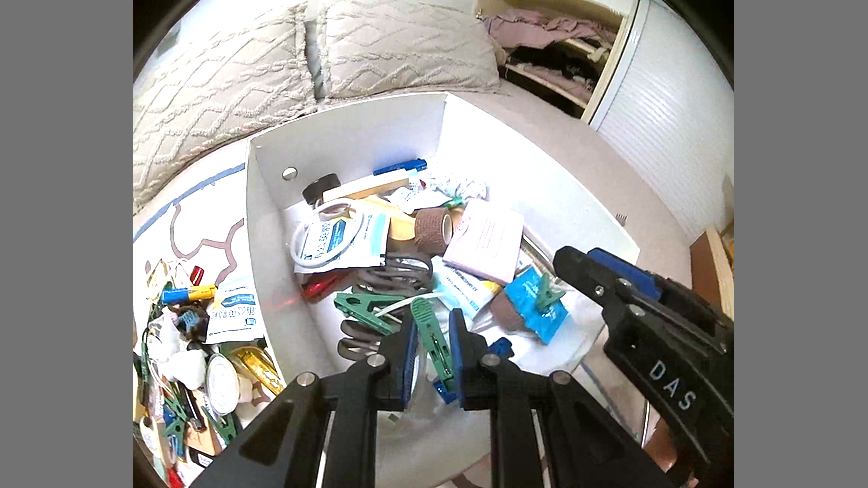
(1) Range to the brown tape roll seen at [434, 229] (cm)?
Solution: That's 20.0 cm.
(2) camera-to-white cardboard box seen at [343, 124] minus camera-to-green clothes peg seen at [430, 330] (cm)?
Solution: Roughly 11.0 cm farther from the camera.
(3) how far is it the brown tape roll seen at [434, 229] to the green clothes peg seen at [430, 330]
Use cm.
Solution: The distance is about 10.8 cm.
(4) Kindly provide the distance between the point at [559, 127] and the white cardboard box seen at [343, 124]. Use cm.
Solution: Roughly 71.0 cm.
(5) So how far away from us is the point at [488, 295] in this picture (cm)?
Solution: Its depth is about 19.6 cm.
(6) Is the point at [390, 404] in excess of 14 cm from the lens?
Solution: no
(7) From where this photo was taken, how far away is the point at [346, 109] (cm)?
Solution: 20.8 cm.
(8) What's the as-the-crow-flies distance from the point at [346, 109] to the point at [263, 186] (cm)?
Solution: About 12.5 cm.
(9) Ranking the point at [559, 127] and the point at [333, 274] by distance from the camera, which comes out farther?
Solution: The more distant is the point at [559, 127].
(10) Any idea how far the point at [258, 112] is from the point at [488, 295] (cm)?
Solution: ~64.3 cm
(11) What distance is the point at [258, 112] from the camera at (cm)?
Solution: Looks like 36.3 cm.
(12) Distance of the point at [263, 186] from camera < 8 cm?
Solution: no
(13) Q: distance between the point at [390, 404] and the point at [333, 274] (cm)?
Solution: That's roughly 15.5 cm.
